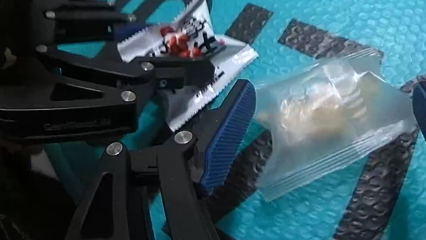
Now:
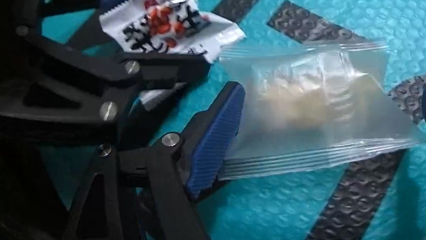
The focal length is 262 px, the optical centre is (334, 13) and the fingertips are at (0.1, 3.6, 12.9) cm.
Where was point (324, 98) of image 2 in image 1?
[337, 101]
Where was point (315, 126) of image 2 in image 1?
[332, 127]
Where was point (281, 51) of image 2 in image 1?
[294, 64]
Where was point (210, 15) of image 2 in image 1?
[224, 39]
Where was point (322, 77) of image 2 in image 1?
[331, 83]
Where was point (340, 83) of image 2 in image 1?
[348, 85]
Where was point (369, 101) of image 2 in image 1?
[379, 102]
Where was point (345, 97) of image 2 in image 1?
[356, 94]
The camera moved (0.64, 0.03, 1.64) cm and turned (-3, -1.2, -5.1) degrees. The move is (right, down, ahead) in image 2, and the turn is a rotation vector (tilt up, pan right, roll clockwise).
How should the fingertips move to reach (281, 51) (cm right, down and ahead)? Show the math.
Match in image 1: (294, 64)
Lens distortion: small
Without the rotation = (294, 64) rotated by (3, 1.2, 5.1) degrees = (296, 46)
Shift in x = 296 - 281 = 15 px
Pixels from centre = 296 - 334 = -38 px
Depth = (focal length * move right - pixels from centre * move ahead) / shift = (262 * 0.64 - (-38) * 1.64) / 15 = (167.68 - (-62.32)) / 15 = 230 / 15 = 15.3 cm
Right of the camera = (x - centre x) * depth / focal length = (281 - 334) * 15.3 / 262 = -3.1 cm
Down from the camera = (y - centre y) * depth / focal length = (51 - 13) * 15.3 / 262 = 2.2 cm
Offset = (right, down, depth) - fingertips = (-3.1, 2.2, 15.3) - (0.1, 3.6, 12.9) = (-3.2, -1.4, 2.4) cm
Would the fingertips close on that exact spot? no
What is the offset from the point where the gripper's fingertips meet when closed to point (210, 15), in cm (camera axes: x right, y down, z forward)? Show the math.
Match in image 1: (224, 39)
Lens distortion: too large to triangulate
Depth by eye: about 14.6 cm
Right of the camera: about -7.5 cm
Down from the camera: about 0.1 cm
Offset = (right, down, depth) - fingertips = (-7.5, 0.1, 14.6) - (0.1, 3.6, 12.9) = (-7.6, -3.5, 1.7) cm
Would the fingertips close on that exact spot? no
